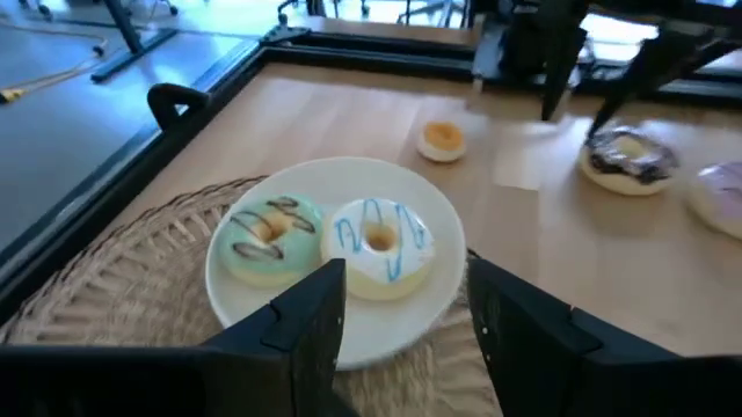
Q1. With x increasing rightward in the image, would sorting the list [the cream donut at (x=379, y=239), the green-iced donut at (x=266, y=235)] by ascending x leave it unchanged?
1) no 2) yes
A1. 1

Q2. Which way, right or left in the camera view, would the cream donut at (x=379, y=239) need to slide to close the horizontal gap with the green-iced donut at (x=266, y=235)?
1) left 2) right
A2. 1

